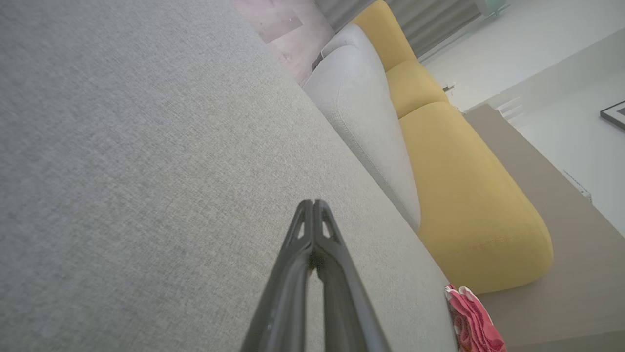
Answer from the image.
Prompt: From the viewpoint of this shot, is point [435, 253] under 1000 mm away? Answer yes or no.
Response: yes

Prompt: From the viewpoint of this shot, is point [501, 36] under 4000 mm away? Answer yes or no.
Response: yes

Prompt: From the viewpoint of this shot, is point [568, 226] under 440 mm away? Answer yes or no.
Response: no

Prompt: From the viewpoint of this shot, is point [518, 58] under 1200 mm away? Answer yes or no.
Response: no

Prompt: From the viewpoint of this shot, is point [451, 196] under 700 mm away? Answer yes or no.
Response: no

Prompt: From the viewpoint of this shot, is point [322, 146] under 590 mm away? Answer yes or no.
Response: yes

